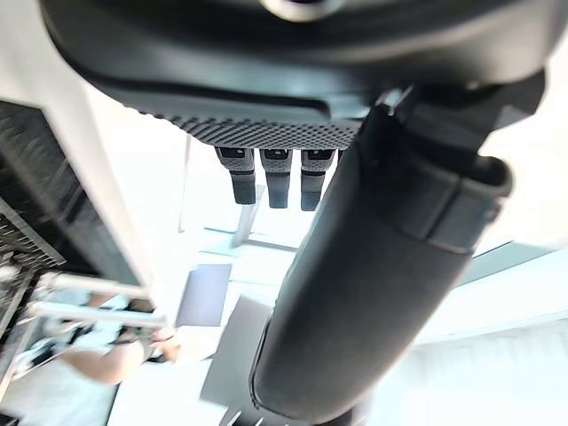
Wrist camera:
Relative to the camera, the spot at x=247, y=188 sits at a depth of 0.159 metres.
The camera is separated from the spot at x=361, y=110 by 0.054 metres.
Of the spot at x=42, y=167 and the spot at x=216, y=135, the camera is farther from the spot at x=42, y=167.
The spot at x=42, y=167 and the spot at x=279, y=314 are 0.451 metres apart.
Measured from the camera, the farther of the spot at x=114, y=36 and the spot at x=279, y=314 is the spot at x=279, y=314.
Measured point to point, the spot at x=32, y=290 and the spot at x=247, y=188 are 0.803 metres apart.
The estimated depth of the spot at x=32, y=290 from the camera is 0.640 metres.
